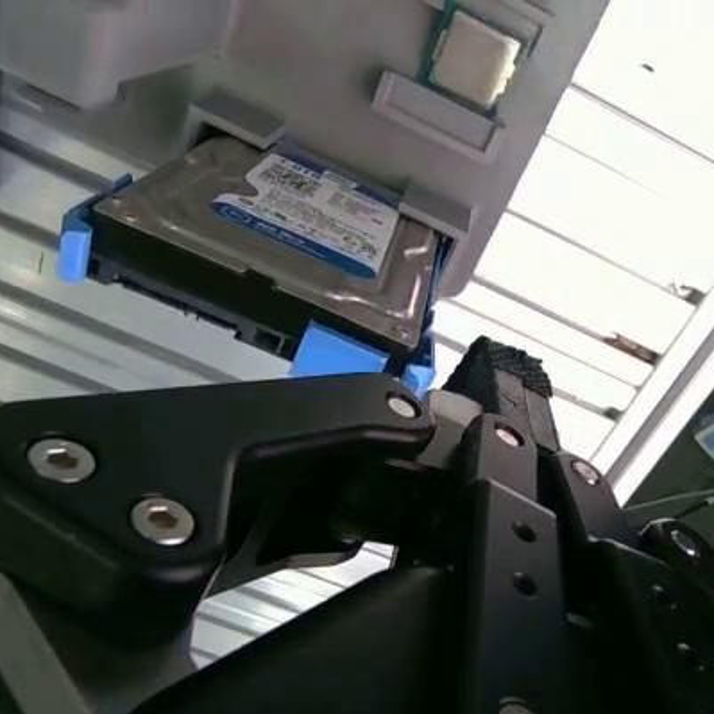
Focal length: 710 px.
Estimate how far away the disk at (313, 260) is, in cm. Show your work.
Real span ~ 10.1 cm
Opposite edges: (130, 184), (426, 308)
Apparent span = sqrt((426 - 130)**2 + (308 - 184)**2) = 321 px
Depth = focal length * real span / apparent span = 710 * 10.1 / 321 = 22.3 cm
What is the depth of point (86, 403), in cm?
8.1
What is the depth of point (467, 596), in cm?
7.8
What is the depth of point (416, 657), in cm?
7.6
